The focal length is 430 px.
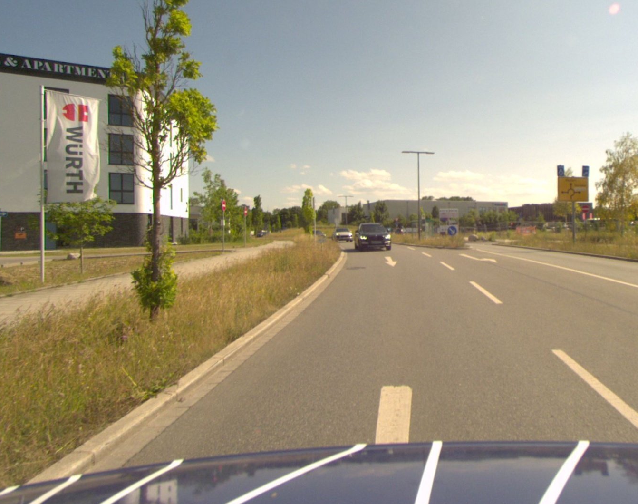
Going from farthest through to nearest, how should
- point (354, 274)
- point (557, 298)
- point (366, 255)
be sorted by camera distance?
1. point (366, 255)
2. point (354, 274)
3. point (557, 298)

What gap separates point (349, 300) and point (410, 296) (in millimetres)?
1325

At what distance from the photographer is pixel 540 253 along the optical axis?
19838 mm

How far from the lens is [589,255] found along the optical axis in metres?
17.1

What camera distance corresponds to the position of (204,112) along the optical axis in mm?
7121

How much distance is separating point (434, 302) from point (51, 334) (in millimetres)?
6010

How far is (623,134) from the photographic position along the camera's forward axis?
26.4 metres

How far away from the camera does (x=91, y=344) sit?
247 inches

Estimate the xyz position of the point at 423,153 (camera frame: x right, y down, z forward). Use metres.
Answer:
(8.07, -7.48, 31.89)

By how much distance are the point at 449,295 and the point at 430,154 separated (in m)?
25.0

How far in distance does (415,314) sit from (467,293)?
2.23 meters

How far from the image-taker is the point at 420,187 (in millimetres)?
31987

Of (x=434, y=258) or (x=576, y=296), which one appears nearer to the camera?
(x=576, y=296)

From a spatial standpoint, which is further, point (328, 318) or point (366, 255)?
point (366, 255)

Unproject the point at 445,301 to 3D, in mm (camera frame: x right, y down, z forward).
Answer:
(2651, 1045, 8652)

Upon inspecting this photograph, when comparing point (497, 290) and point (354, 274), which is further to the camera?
point (354, 274)

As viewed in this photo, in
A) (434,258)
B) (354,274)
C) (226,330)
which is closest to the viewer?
(226,330)

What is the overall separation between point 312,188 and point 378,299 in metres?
41.6

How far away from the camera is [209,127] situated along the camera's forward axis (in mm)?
7072

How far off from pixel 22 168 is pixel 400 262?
33090 millimetres

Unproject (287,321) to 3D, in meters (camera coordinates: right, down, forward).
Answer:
(-0.42, 1.19, 7.95)

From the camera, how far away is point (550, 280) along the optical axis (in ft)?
34.1

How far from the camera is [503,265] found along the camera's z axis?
1467 cm
